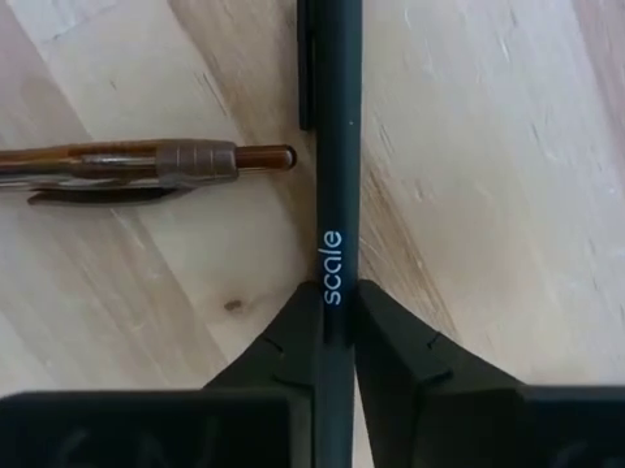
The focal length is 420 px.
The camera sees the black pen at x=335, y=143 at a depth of 8 centimetres.
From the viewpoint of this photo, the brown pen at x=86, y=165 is 8 centimetres away.
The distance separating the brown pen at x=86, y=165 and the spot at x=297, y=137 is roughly 4 centimetres.
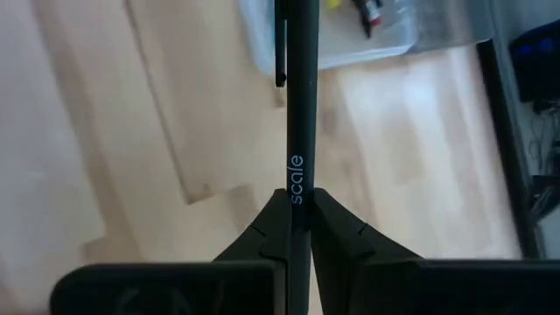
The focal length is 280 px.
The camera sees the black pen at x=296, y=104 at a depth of 9 centimetres.
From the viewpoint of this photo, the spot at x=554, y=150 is 229 centimetres away.
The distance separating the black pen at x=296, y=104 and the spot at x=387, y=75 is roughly 20 centimetres.
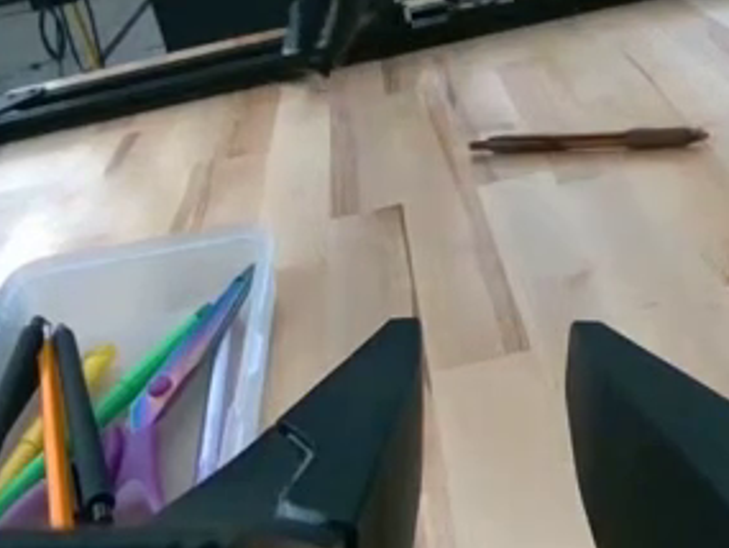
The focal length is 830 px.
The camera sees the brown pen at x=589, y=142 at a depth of 49 centimetres.
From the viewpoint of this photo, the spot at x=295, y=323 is 41 centimetres away.
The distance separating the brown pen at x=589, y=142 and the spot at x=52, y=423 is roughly 33 centimetres.
